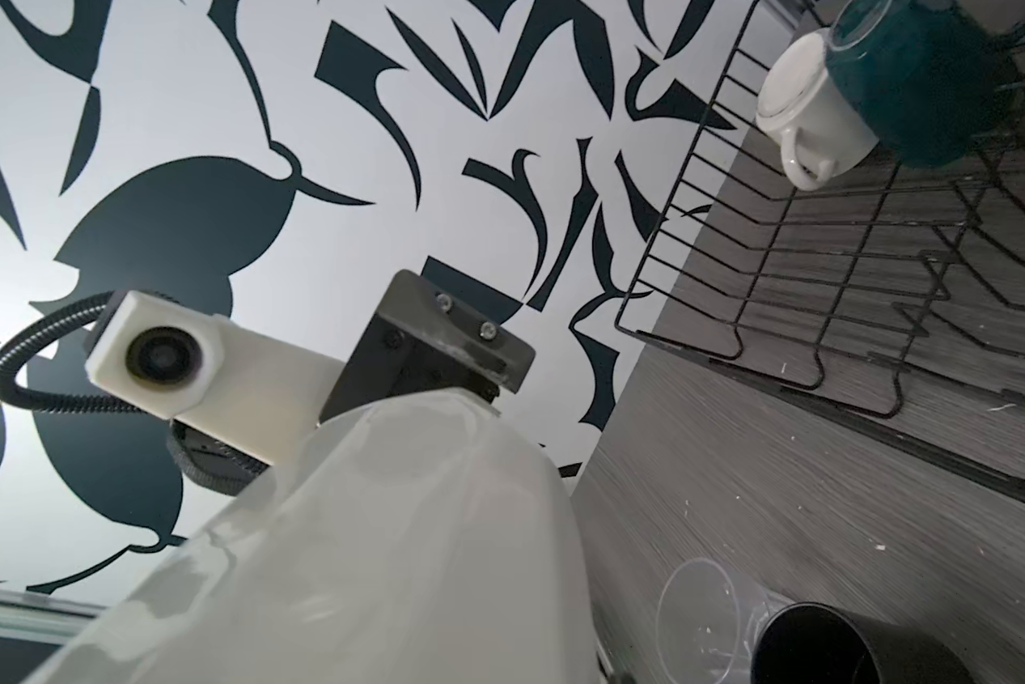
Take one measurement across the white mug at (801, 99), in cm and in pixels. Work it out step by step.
Physical span ≈ 10.3 cm
Opposite edges: (780, 57), (838, 174)
Apparent span = sqrt((838 - 780)^2 + (174 - 57)^2) = 131 px
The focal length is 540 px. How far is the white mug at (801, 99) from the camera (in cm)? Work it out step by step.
Distance from the camera = focal length * physical span / apparent span = 540 * 10.3 / 131 = 42.5 cm
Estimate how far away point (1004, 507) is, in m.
0.320
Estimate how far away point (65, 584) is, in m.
0.626
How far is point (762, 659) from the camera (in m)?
0.316
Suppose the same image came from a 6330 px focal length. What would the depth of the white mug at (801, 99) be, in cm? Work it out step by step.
Distance from the camera = focal length * physical span / apparent span = 6330 * 10.3 / 131 = 497.7 cm
